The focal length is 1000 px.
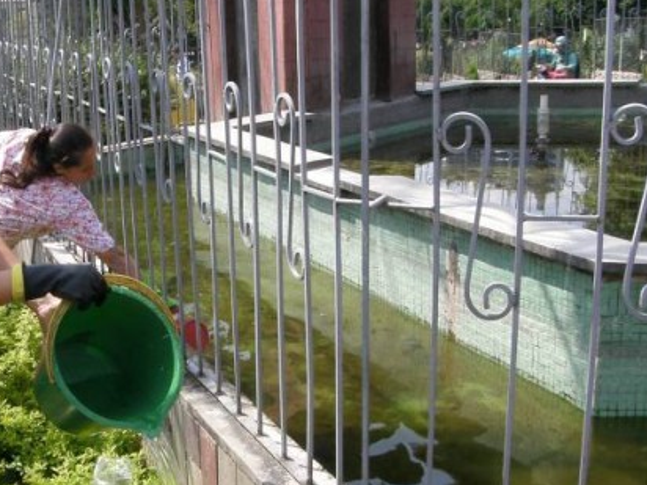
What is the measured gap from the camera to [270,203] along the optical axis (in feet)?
19.5

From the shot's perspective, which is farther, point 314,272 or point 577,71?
point 577,71

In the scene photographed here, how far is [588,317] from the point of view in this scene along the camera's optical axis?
423 centimetres

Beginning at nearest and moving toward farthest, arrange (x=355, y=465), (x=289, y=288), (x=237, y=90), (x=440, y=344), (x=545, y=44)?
(x=237, y=90) → (x=355, y=465) → (x=440, y=344) → (x=289, y=288) → (x=545, y=44)

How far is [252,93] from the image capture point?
9.50 feet

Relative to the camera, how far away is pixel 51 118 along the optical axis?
17.1 feet

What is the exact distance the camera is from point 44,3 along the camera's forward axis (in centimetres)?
511

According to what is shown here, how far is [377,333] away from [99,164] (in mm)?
1721

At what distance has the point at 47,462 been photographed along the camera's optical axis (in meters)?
3.56

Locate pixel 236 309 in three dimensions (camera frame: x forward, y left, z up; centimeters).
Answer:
(299, 26, -20)

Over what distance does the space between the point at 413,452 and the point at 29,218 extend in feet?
5.80

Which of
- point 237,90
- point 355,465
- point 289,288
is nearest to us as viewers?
point 237,90

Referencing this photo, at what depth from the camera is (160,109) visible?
3.47 m

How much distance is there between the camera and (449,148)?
2.17 metres

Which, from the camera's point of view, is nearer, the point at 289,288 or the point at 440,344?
the point at 440,344

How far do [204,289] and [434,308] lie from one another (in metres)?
3.83

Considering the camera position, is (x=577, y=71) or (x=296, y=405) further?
(x=577, y=71)

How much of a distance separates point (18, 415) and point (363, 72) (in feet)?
7.29

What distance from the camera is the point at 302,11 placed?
2.53 metres

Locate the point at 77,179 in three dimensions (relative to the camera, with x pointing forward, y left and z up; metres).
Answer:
(3.65, 0.92, 0.23)

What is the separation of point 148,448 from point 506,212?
7.08 feet

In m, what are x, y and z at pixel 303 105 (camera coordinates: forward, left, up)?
(2.51, 0.05, 0.34)

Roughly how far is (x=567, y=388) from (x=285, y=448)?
2.06 m
